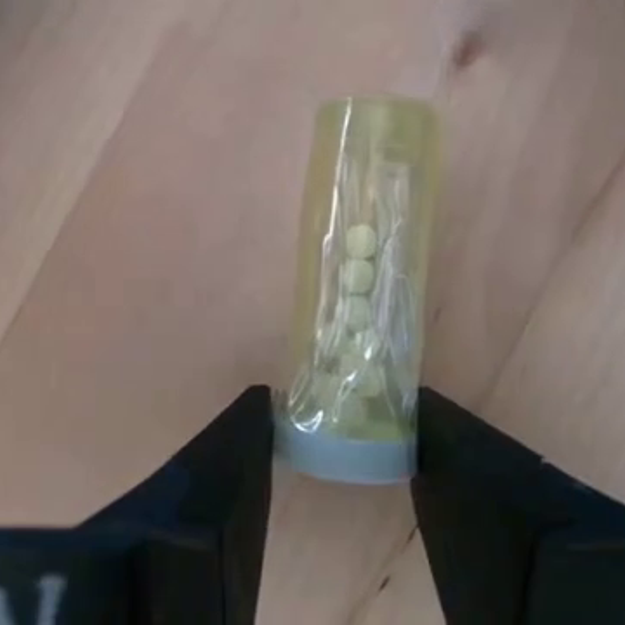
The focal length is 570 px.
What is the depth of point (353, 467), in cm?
8.9
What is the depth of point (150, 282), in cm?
11.8
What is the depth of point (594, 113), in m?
0.105
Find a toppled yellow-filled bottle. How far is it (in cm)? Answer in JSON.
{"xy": [346, 410], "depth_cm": 9.0}
